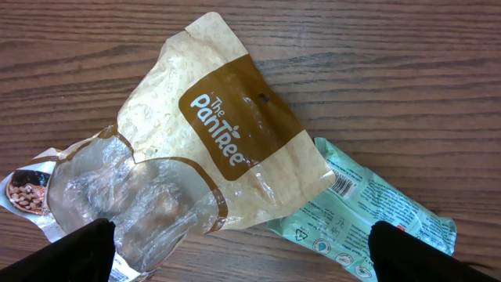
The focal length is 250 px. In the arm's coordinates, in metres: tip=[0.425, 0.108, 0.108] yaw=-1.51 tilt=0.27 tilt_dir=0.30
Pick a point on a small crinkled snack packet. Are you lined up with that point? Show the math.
Small crinkled snack packet: at (204, 164)
Spot straight below the gripper: (256, 173)
Gap right in the image ≈ -0.034 m
Gap up in the image ≈ 0.006 m
Image right, in the arm's axes = (cos(yaw), sin(yaw)) = (cos(-1.51), sin(-1.51)) = (0.061, -0.998)
Image up, in the arm's axes = (-sin(yaw), cos(yaw)) = (0.998, 0.061)
Move = gap right × image right + gap up × image up = -0.034 × (0.061, -0.998) + 0.006 × (0.998, 0.061) = (0.004, 0.034) m
Target = tip + move = (0.425, 0.108) + (0.004, 0.034) = (0.429, 0.142) m
Distance to move = √(0.004² + 0.034²) = 0.034 m
Lined up (within 0.02 m)? 0.034 ≥ 0.02, so no
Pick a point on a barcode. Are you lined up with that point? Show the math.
Barcode: at (343, 184)
Spot straight below the gripper: (256, 173)
Gap right in the image ≈ 0.062 m
Gap up in the image ≈ -0.011 m
Image right, in the arm's axes = (cos(yaw), sin(yaw)) = (cos(-1.51), sin(-1.51)) = (0.061, -0.998)
Image up, in the arm's axes = (-sin(yaw), cos(yaw)) = (0.998, 0.061)
Move = gap right × image right + gap up × image up = 0.062 × (0.061, -0.998) + (-0.011) × (0.998, 0.061) = (-0.007, -0.063) m
Target = tip + move = (0.425, 0.108) + (-0.007, -0.063) = (0.418, 0.045) m
Distance to move = √((-0.007)² + (-0.063)²) = 0.063 m
Lined up (within 0.02 m)? 0.063 ≥ 0.02, so no
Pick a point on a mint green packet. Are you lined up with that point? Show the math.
Mint green packet: at (327, 226)
Spot straight below the gripper: (256, 173)
Gap right in the image ≈ 0.052 m
Gap up in the image ≈ -0.041 m
Image right, in the arm's axes = (cos(yaw), sin(yaw)) = (cos(-1.51), sin(-1.51)) = (0.061, -0.998)
Image up, in the arm's axes = (-sin(yaw), cos(yaw)) = (0.998, 0.061)
Move = gap right × image right + gap up × image up = 0.052 × (0.061, -0.998) + (-0.041) × (0.998, 0.061) = (-0.038, -0.054) m
Target = tip + move = (0.425, 0.108) + (-0.038, -0.054) = (0.387, 0.054) m
Distance to move = √((-0.038)² + (-0.054)²) = 0.066 m
Lined up (within 0.02 m)? 0.066 ≥ 0.02, so no
